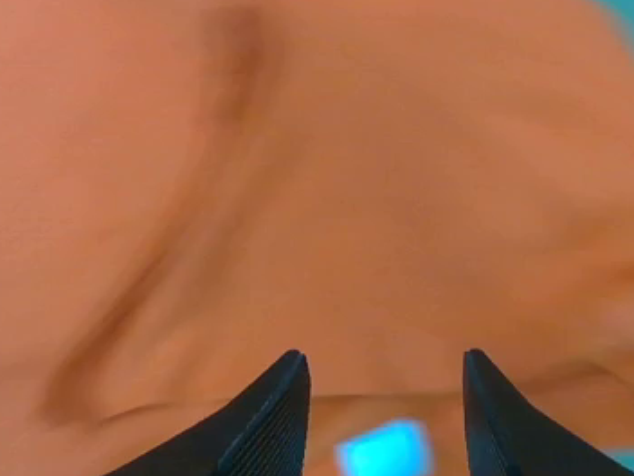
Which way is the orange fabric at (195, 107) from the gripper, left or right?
left
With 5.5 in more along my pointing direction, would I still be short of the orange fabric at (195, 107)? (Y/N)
N
